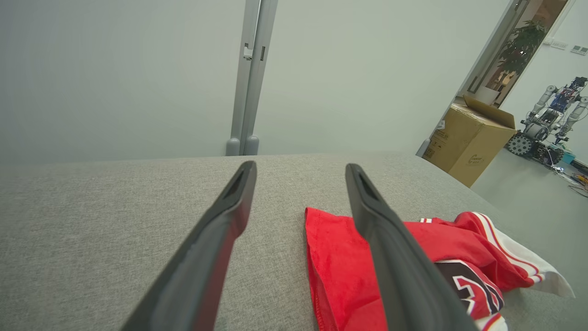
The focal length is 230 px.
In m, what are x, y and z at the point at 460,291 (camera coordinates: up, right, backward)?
(-0.101, 0.127, -0.163)

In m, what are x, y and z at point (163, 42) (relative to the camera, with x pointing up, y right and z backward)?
(0.221, -0.246, -0.416)

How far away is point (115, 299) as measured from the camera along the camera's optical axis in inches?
5.74

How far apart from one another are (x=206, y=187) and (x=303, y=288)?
154 mm

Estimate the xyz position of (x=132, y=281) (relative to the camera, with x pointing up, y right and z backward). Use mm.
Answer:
(-90, -118, -158)

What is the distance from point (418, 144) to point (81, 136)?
1132mm

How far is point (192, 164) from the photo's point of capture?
0.984 feet

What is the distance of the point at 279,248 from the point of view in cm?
21.4

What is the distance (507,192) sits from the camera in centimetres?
180.9

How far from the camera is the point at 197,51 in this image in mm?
450

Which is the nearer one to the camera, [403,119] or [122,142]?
[122,142]

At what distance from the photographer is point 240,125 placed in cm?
58.7

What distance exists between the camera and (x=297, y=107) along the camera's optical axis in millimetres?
634

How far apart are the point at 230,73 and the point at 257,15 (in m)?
0.13

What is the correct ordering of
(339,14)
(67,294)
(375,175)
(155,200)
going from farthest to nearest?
1. (339,14)
2. (375,175)
3. (155,200)
4. (67,294)

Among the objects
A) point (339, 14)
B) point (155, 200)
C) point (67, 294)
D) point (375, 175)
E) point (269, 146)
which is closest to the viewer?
point (67, 294)

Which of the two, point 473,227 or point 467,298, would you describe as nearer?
point 467,298

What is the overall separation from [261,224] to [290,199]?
0.06m

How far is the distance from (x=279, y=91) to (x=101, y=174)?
1.430ft

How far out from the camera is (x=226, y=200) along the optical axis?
0.272 ft

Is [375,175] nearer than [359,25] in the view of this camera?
Yes

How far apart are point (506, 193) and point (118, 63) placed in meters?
2.59

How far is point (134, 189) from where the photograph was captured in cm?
23.3
